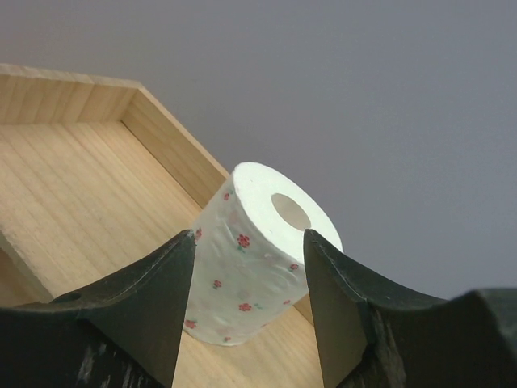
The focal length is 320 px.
What's the forward offset of the roll at <248, 278> from the fingertips along the tool axis?
=> Roughly 1.3 centimetres.
Is my end effector aligned on the roll at <248, 278> inside 4 centimetres?
=> No.
